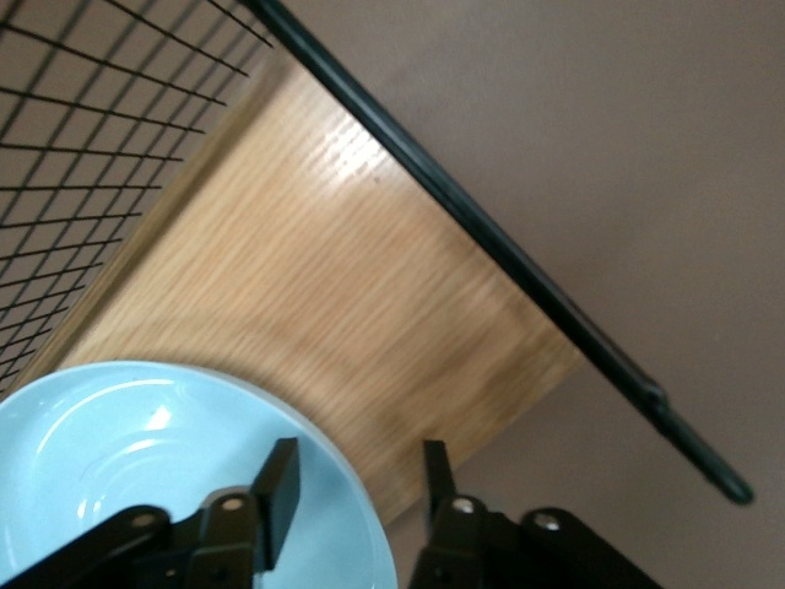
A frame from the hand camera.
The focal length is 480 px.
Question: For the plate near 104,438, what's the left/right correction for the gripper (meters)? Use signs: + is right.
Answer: -0.104

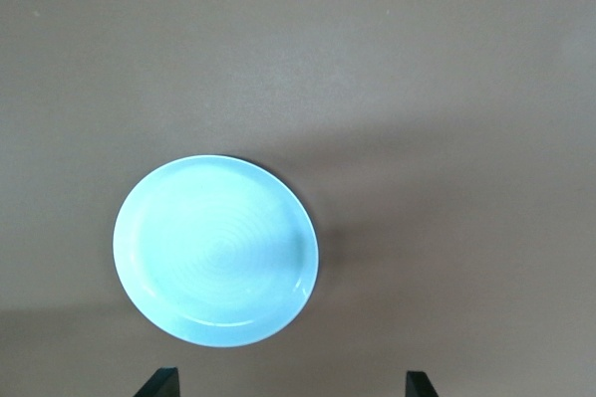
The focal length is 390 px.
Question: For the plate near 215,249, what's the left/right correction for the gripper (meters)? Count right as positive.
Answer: -0.087

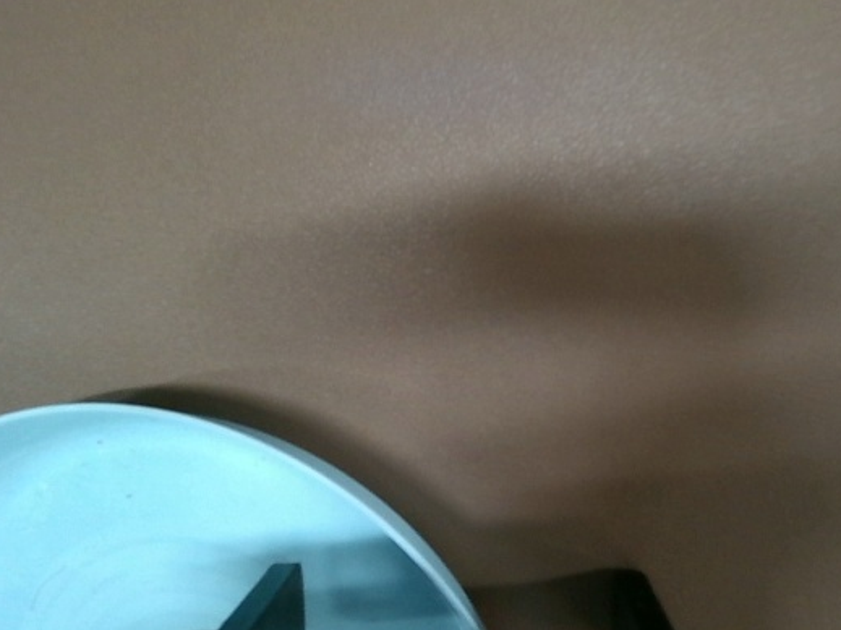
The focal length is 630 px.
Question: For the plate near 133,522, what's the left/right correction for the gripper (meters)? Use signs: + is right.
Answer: -0.083

